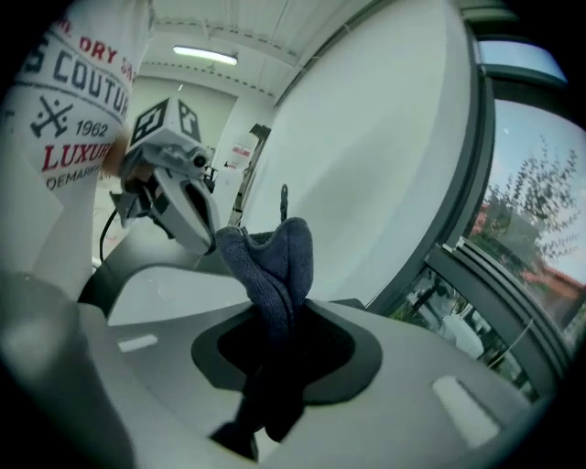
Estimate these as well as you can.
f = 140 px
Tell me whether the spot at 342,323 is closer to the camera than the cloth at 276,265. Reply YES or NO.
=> YES
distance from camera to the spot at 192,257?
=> around 34.2 cm
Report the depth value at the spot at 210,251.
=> around 13.3 cm
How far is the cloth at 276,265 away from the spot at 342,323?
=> around 5.3 cm
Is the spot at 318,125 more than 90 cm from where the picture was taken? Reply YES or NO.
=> NO
